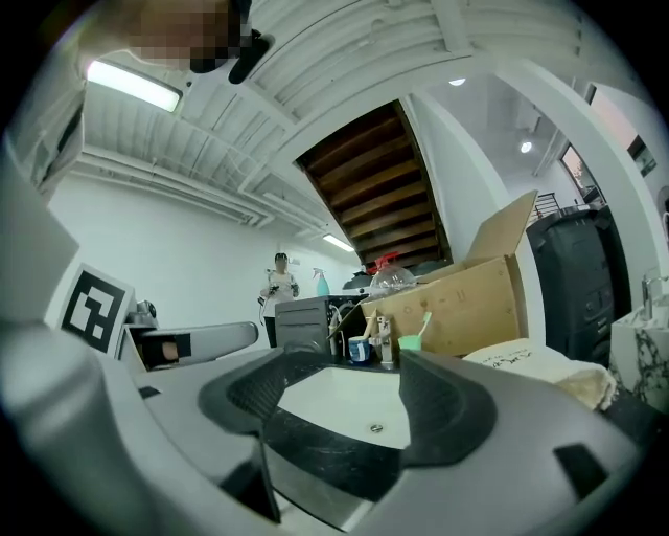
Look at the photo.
Which one is less deep in the scene, pixel 271,170 or pixel 348,265?

pixel 271,170

What depth would a depth sensor at the camera report for pixel 462,248, in m? Roughly is fine. Digits only.

1.4

How far is pixel 328,150 from where the picture was taken, in m? Roughly is fine. Digits only.

1.5

I'd like the distance from the camera to pixel 344,242. (Unit: m) Roughly is fine. Digits only.

3.6

I'm checking: pixel 412,325 further than 0.3 m from the camera?

Yep

What's the distance from my viewpoint to pixel 427,179, in m? Roughly is fine. Digits only.

1.5

Pixel 348,265 and pixel 344,242: distance, in m? Roughly is fine. Digits only.

1.1

